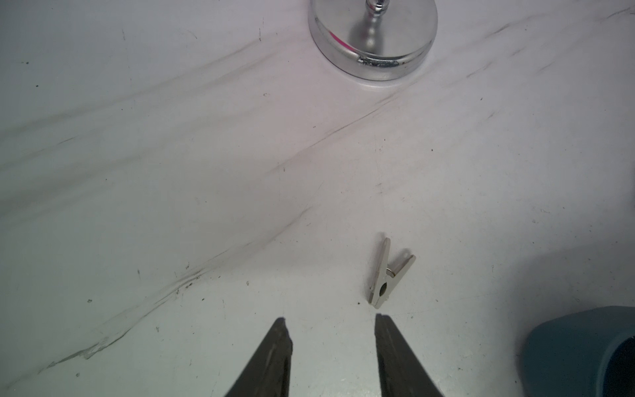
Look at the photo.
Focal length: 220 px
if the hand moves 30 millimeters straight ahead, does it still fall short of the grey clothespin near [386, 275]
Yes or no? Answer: yes
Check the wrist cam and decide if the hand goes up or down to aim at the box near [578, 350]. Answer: down
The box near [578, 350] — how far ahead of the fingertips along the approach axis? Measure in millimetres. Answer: 34 millimeters
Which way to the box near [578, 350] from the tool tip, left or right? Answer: right
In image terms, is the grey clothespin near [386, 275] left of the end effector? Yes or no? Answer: no
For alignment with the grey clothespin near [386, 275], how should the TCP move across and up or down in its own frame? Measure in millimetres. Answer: right by 53 millimeters; down by 57 millimeters
